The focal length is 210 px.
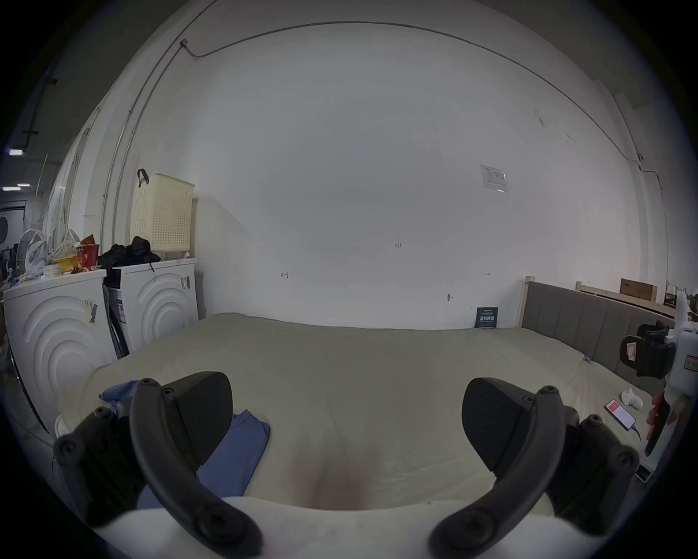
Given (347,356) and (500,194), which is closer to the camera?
(347,356)

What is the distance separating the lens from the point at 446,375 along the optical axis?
62.1 cm

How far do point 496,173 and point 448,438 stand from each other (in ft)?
4.83

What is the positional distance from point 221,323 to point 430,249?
1242 mm

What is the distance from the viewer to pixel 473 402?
0.222 ft

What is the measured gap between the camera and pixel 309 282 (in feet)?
3.81

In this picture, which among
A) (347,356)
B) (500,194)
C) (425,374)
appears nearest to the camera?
(425,374)

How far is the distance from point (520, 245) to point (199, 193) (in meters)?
2.24

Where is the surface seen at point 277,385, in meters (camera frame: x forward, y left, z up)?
(0.542, 0.215, -0.315)

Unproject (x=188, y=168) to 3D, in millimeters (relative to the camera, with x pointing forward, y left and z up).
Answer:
(1086, 1212, 840)

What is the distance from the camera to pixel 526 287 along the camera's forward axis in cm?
104.2

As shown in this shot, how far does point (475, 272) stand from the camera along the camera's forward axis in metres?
1.12

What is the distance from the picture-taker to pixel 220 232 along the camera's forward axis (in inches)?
45.13

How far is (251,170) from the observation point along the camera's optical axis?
42.65 inches

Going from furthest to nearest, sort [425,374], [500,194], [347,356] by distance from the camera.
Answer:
1. [500,194]
2. [347,356]
3. [425,374]

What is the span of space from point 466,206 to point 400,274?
0.59 meters

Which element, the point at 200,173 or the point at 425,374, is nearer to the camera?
the point at 425,374

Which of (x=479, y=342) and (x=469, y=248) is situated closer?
(x=479, y=342)

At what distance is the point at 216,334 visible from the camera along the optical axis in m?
0.84

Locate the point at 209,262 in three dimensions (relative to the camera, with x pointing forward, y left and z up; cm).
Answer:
(117.5, 93.1, 12.2)

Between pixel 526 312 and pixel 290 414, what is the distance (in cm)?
143.7

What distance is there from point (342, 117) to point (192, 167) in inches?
44.85

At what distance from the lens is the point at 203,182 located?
110.1cm
